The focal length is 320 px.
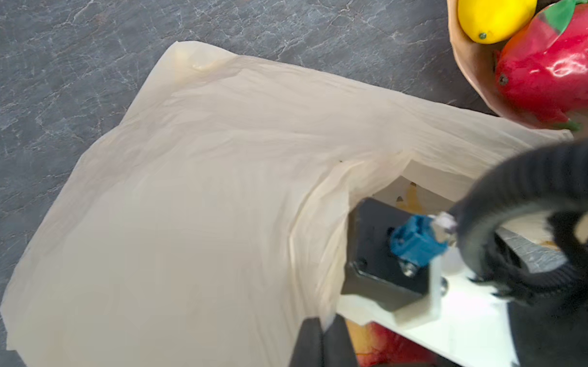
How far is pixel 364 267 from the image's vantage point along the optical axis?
0.120 meters

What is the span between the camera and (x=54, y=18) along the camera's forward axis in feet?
1.414

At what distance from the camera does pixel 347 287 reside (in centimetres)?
12.6

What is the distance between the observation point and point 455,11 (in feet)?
1.023

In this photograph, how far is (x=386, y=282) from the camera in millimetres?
117

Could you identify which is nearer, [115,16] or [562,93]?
[562,93]

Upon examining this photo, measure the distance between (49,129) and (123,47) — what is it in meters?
0.123

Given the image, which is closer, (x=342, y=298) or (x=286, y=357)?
(x=342, y=298)

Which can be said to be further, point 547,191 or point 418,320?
point 418,320

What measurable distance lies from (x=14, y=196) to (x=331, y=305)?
1.357 ft

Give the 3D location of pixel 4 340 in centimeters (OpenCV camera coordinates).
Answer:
(-28.0, 14.0, 35.0)

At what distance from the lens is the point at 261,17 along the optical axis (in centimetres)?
39.8

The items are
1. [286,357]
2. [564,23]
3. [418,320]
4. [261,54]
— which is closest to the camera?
[418,320]

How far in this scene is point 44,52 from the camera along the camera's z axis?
42.0 centimetres

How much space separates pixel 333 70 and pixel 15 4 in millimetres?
437

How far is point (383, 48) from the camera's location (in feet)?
1.221

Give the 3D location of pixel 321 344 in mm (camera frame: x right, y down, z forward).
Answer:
(7, 37, 84)

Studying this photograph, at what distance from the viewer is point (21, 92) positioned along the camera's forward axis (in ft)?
1.349

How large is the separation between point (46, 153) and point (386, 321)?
0.419 m

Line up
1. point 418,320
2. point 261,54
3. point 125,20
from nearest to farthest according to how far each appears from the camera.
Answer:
point 418,320
point 261,54
point 125,20

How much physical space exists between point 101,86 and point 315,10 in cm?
27.5

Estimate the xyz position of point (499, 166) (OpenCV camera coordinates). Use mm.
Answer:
(41, -3, 63)

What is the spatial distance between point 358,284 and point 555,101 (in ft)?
0.914
